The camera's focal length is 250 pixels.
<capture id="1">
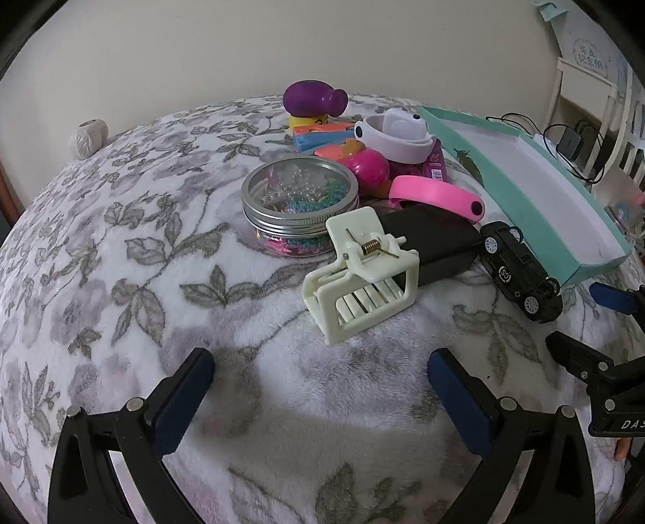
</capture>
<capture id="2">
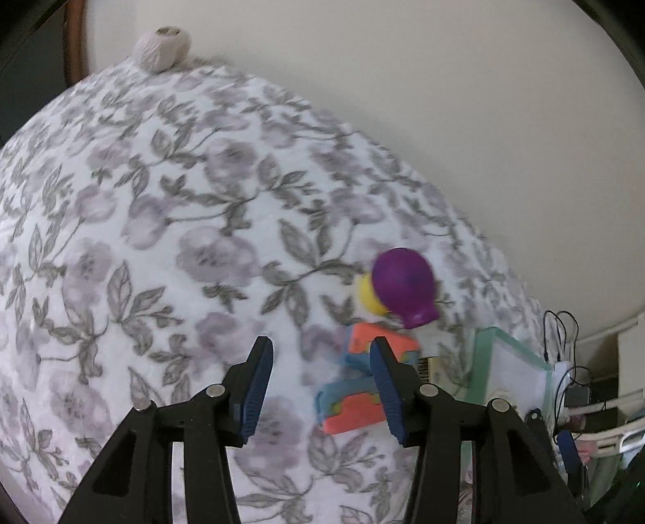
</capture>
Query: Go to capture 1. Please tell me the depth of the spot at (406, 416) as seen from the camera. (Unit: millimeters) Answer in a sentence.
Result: In camera coordinates, the spot at (406, 416) has a depth of 90 millimetres.
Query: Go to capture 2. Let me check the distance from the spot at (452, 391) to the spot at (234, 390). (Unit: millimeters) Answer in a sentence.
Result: distance from the spot at (452, 391) to the spot at (234, 390) is roughly 258 millimetres
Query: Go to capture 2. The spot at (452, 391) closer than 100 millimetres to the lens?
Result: no
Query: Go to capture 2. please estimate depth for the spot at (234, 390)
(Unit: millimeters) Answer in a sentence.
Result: Measured from the camera, the spot at (234, 390) is 73 millimetres away.
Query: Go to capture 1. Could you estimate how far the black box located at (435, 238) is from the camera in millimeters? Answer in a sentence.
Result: The picture puts the black box located at (435, 238) at a depth of 122 millimetres.
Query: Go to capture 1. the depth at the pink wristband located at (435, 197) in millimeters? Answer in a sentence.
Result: From the lens, the pink wristband located at (435, 197) is about 128 millimetres away.
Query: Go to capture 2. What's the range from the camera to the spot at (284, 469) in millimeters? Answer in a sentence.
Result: The depth of the spot at (284, 469) is 150 millimetres.
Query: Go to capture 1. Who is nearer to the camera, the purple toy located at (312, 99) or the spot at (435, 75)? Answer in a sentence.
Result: Of the purple toy located at (312, 99) and the spot at (435, 75), nearest the camera position is the purple toy located at (312, 99).
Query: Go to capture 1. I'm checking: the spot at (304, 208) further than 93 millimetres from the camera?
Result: yes
